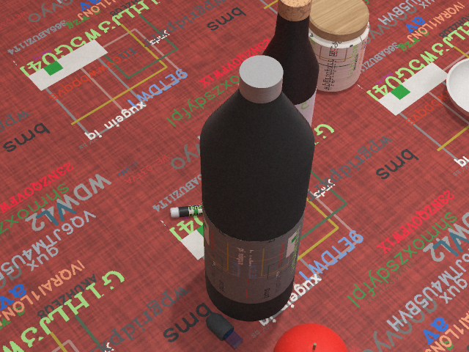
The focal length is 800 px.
I want to know how far the plug at <223, 330> is from the camera. I need it in metres.
0.753 meters
distance the bottle at <254, 193> and the spot at <270, 225>
I need it in metres.
0.050 meters
Determine whether the spot at <465, 74> or the bottle at <254, 193> is closer to the camera.
the bottle at <254, 193>
Is the jar at <338, 41> at a shallower depth than the spot at <302, 338>?
no
Answer this for the image: the spot at <285, 207> closer to the camera than the spot at <300, 28>?
yes
Which of the spot at <267, 196> or the spot at <357, 5> is the shorter distance from the camera?
the spot at <267, 196>
How far is the spot at <270, 225> from where the picture was taken in metres?
0.628 meters
